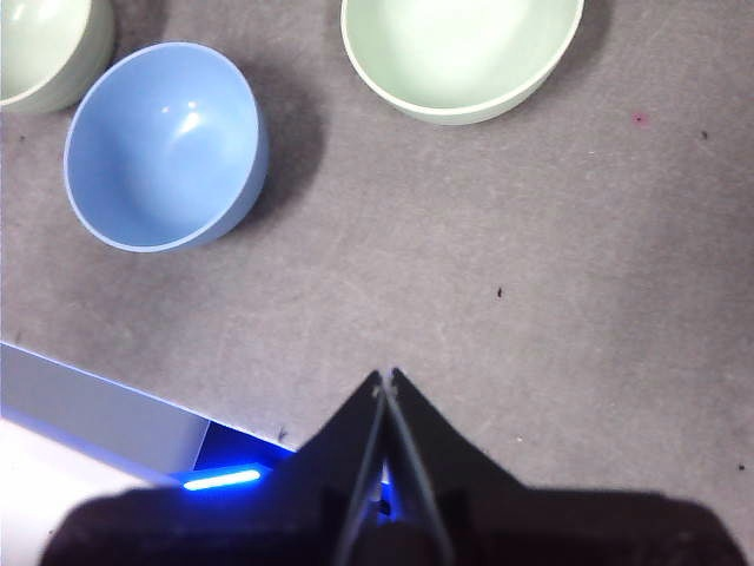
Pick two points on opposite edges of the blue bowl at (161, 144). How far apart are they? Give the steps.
Actual size ≈ 14.0 cm
Opposite edges: (65, 147), (268, 147)
Size in pixels = 268 - 65 = 203 px
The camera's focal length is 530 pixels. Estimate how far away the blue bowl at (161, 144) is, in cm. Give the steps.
Distance from the camera = focal length × actual size / size in pixels = 530 × 14.0 / 203 = 36.6 cm
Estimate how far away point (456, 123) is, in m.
0.315
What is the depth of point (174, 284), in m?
0.377
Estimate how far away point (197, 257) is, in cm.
37.7
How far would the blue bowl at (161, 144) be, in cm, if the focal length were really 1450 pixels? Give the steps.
Distance from the camera = focal length × actual size / size in pixels = 1450 × 14.0 / 203 = 100.0 cm
